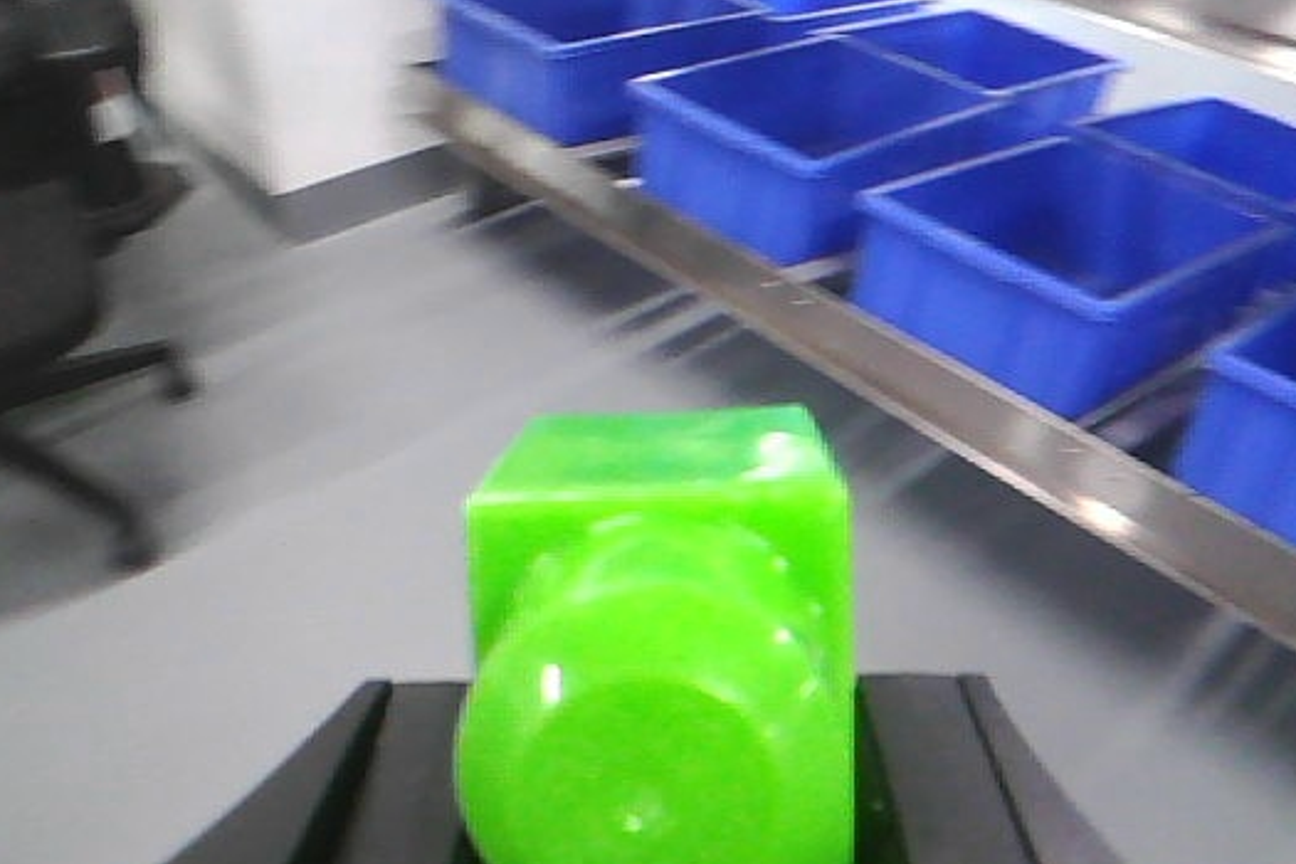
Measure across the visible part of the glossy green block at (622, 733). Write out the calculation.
Physical span ≈ 3.0 cm
Edge pixels: (460, 733), (852, 733)
Span in the image = 852 − 460 = 392 px
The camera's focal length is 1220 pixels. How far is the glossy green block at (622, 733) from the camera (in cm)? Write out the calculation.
Depth = focal length × physical span / span in the image = 1220 × 3.0 / 392 = 9.3 cm
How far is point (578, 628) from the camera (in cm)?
9.2
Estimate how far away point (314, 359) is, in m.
2.019
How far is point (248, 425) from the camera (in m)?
1.884
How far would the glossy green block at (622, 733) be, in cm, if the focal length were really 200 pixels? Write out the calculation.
Depth = focal length × physical span / span in the image = 200 × 3.0 / 392 = 1.5 cm
